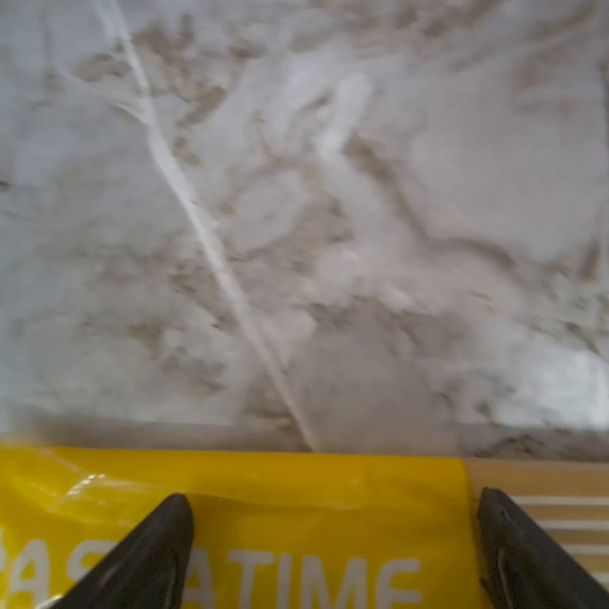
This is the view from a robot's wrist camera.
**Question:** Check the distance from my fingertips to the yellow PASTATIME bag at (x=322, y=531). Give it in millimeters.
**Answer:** Around 5 millimeters to the yellow PASTATIME bag at (x=322, y=531).

